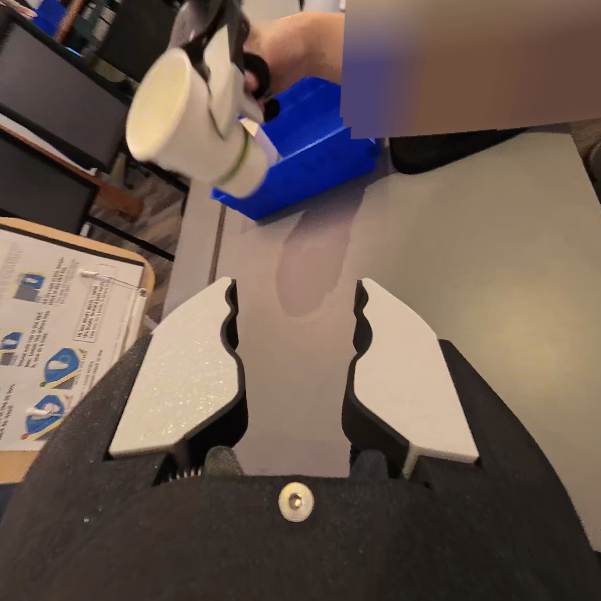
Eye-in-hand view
> At what distance from the camera does the surface at column 296, row 4 appear? [m] Number only.
0.883
> Tell me how far into the scene the surface at column 262, row 214 sits, measured from the camera. [m] Number only.
0.581
> Straight-line distance, the surface at column 326, row 206 to the surface at column 296, row 4? [m] Number only.
0.839
> The surface at column 262, row 214 to the surface at column 448, row 350, how far? [m] Number only.
0.540
> What's the depth of the surface at column 448, row 350 in this frame? [m] Number only.
0.088
> Length of the straight line joining the surface at column 104, row 191 and the surface at column 156, row 202? [m] Number only.
0.447
